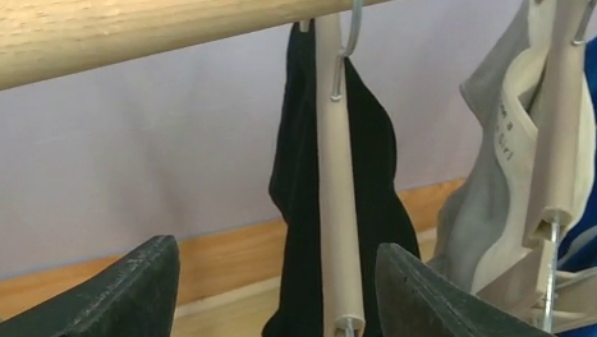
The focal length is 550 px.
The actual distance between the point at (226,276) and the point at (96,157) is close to 23.6cm.
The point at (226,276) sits 72.1cm from the camera.
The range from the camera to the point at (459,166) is 80.7cm.
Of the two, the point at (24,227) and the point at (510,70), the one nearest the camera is the point at (510,70).
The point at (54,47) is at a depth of 14.9cm.
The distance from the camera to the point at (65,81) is 50.9cm.
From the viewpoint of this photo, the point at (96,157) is 59.5cm away.
